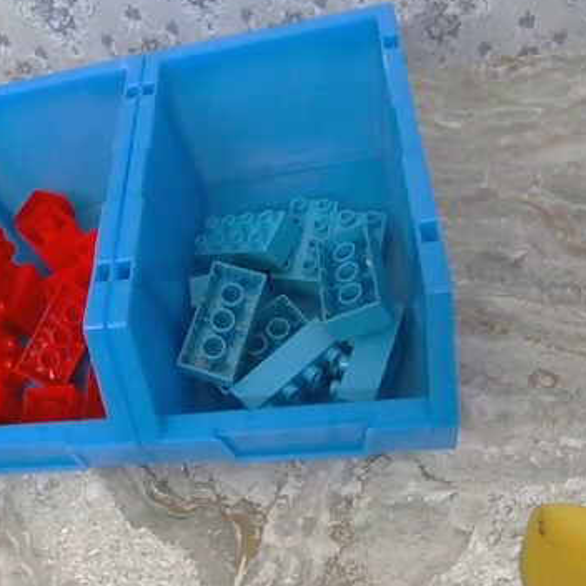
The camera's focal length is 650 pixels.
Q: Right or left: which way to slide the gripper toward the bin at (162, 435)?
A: Left
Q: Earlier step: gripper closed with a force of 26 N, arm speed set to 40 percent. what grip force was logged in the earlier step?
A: 26 N
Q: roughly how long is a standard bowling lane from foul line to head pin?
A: about 18 m (60 ft)
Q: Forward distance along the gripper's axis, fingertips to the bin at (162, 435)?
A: About 0.194 meters
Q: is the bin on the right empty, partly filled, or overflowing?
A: partly filled
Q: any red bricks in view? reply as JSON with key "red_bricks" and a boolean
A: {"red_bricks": true}
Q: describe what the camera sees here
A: Two blue plastic bins side by side on a marble-patterned surface, one holding red toy bricks and the other teal ones, with part of a yellow object at the lower right.
